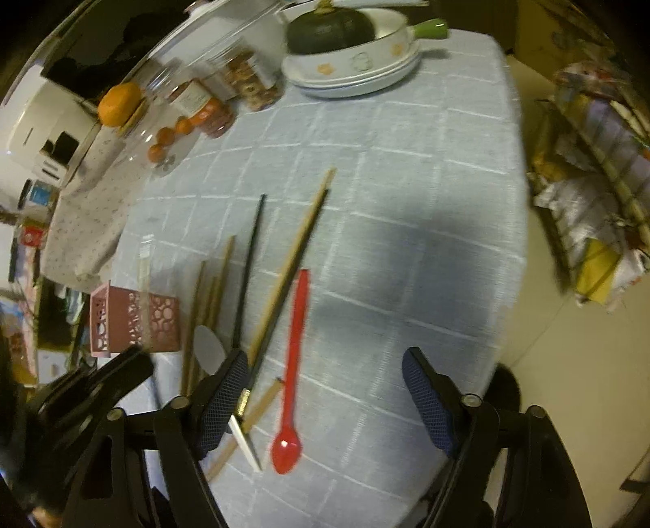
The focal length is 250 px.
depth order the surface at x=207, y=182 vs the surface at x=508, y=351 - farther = surface at x=508, y=351
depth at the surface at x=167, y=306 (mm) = 255
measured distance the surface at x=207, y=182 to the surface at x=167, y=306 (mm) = 168
